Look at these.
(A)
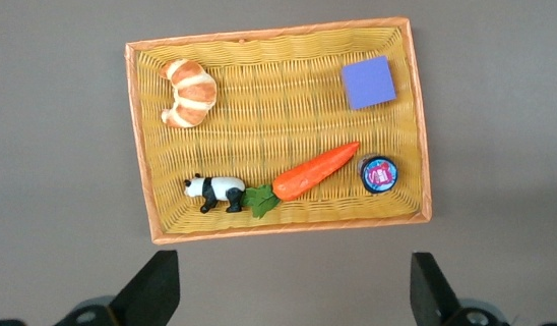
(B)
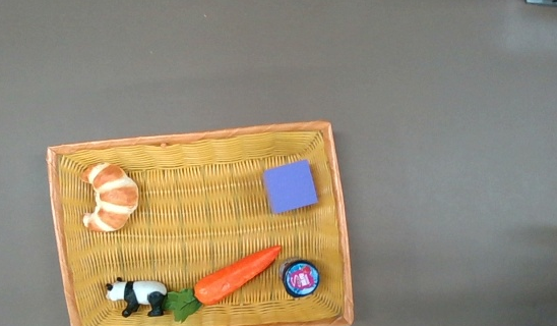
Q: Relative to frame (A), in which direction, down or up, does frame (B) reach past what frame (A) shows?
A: up
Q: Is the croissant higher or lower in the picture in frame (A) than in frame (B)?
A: higher
